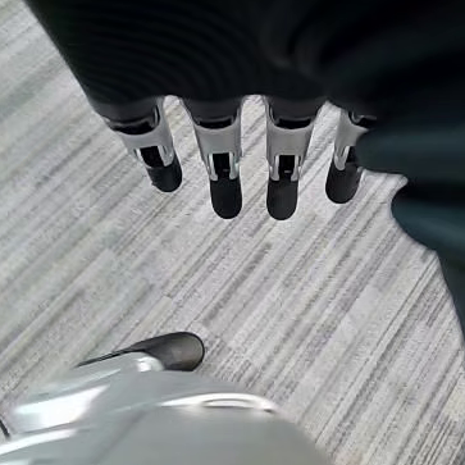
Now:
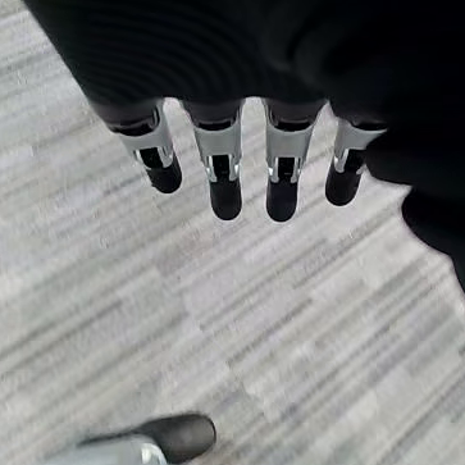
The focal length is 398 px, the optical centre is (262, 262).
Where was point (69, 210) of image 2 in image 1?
[5, 212]
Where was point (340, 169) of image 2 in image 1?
on the gripper
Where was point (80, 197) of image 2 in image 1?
[12, 197]
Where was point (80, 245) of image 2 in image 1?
[25, 244]
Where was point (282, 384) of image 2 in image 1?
[262, 329]
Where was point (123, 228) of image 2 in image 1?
[65, 217]
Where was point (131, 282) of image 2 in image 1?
[87, 268]
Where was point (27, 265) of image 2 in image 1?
out of view
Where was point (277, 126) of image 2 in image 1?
on the gripper
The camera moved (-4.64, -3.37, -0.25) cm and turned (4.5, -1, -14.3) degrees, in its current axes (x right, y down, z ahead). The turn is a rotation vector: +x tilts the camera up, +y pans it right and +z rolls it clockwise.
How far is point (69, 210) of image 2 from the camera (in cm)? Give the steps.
Match in image 1: (5, 212)
Lens distortion: small
Without the rotation = (5, 212) rotated by (-4.5, 1, 14.3) degrees = (34, 184)
Disparity in x = 34 - 69 = -35 px
Pixels from centre = 34 - 262 = -228 px
Depth = (focal length × move right - pixels from centre × move ahead) / disparity = (398 × (-4.64) - (-228) × (-0.25)) / (-35) = (-1846.72 - 57) / (-35) = -1903.72 / (-35) = 54.4 cm
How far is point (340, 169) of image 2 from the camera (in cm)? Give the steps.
Match in image 1: it moves with the camera, so can't triangulate
Depth ≈ 15.4 cm
